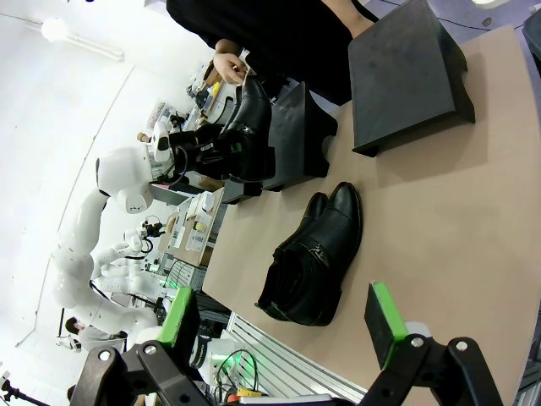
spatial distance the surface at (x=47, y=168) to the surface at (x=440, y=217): 513.8 centimeters
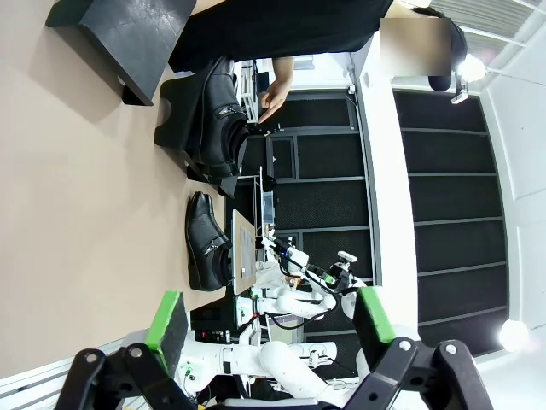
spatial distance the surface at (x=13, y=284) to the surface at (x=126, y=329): 25.6 centimeters
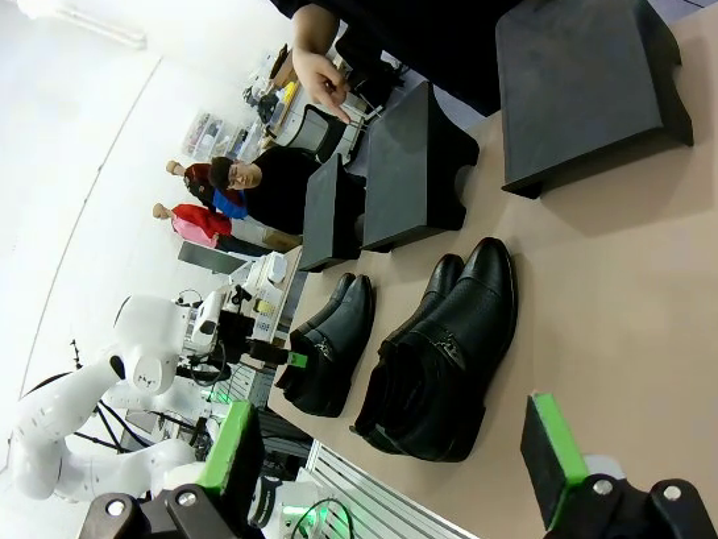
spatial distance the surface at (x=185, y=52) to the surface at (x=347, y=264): 483.3 centimeters
